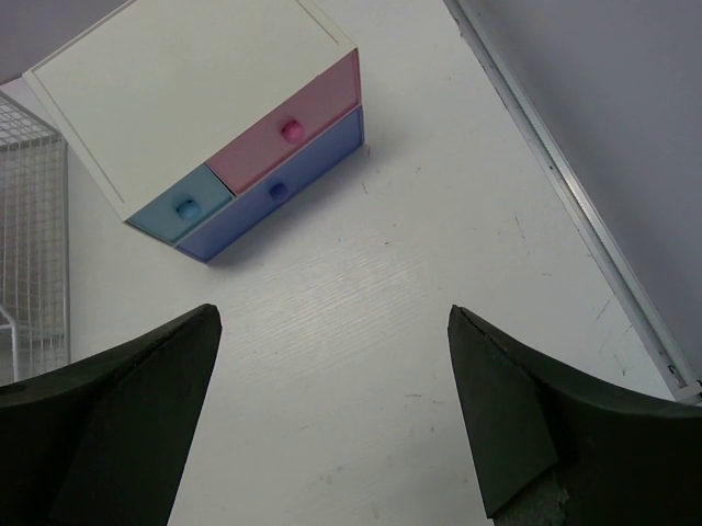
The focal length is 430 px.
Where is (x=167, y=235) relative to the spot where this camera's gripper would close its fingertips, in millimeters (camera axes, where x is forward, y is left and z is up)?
(226, 155, 47)

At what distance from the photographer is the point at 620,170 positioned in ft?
1.45

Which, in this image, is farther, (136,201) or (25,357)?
(25,357)

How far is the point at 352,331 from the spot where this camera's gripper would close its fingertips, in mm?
306

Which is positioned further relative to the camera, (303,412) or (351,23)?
(351,23)

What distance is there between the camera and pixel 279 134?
14.42 inches

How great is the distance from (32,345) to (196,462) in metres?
0.23

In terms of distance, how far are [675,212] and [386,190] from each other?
0.915 feet

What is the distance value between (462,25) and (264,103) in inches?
13.10

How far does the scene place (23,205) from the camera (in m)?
0.52

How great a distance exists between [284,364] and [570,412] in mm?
403

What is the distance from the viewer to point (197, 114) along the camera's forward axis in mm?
340

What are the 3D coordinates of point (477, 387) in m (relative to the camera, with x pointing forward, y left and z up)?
(0.118, -0.035, -0.032)

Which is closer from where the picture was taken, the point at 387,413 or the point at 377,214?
the point at 387,413

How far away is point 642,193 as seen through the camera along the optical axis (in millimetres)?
426

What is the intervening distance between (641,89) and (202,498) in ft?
1.86

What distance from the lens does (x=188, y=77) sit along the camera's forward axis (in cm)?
34.8

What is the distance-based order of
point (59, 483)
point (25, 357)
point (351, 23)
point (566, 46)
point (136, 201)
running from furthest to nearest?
point (351, 23)
point (25, 357)
point (566, 46)
point (136, 201)
point (59, 483)

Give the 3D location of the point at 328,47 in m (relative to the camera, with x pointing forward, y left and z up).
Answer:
(0.342, 0.018, 0.178)

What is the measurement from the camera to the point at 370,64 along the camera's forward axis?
519mm

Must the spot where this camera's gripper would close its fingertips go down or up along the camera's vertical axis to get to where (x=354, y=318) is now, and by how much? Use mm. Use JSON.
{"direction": "down", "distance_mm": 35}

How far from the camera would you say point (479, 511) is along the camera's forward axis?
40.6 centimetres

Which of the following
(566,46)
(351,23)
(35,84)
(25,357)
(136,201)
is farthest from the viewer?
(351,23)

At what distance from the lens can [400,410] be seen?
43.1 centimetres

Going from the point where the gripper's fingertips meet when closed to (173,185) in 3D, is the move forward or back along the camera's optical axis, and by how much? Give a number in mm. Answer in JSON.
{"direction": "forward", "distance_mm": 182}

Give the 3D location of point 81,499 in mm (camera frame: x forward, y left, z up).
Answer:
(76, 48, -41)

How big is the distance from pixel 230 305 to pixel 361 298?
14.2cm
